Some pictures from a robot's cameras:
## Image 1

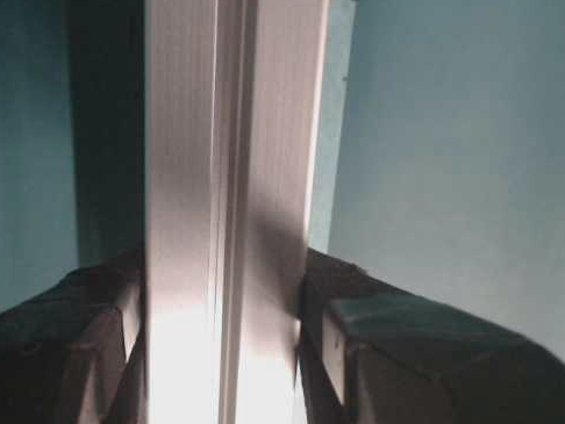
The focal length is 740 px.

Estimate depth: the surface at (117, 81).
184mm.

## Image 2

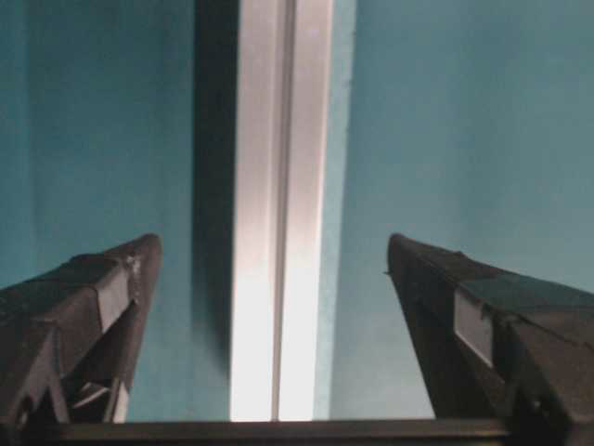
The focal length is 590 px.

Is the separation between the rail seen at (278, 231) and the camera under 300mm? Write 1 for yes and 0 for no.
1

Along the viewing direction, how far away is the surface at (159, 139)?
254mm.

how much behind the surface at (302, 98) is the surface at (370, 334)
55mm.

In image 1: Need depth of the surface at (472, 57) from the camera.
190mm.

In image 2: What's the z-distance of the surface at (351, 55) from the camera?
251mm.

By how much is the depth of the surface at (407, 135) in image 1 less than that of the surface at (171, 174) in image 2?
61mm.

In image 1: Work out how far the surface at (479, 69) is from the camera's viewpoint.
191mm.

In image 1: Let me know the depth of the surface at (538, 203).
206mm.

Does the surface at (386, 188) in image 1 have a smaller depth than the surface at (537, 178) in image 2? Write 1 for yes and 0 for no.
1

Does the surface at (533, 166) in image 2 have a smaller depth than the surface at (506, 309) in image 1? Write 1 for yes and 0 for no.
0

